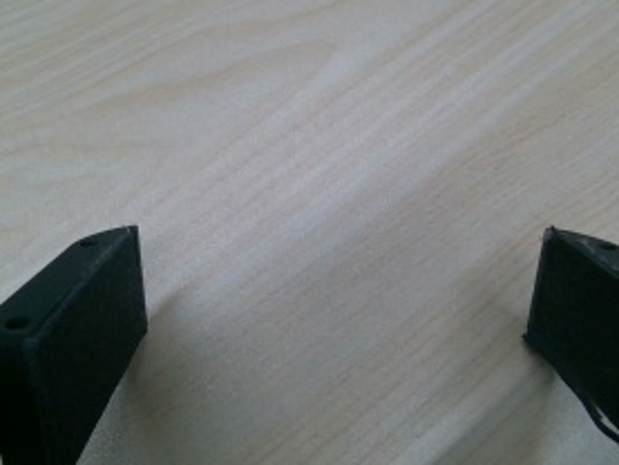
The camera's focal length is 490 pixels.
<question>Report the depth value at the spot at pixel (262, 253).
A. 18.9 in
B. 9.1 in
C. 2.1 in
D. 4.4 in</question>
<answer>D</answer>
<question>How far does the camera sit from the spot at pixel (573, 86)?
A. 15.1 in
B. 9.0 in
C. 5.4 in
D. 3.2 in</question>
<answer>C</answer>
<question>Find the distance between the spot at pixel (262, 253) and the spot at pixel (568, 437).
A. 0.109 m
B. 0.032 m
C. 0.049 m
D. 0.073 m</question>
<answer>D</answer>
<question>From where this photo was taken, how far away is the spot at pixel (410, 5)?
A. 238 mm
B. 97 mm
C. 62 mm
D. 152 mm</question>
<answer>D</answer>
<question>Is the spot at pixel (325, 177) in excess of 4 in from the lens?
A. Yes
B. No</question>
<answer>A</answer>
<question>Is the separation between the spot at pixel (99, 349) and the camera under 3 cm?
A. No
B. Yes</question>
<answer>A</answer>
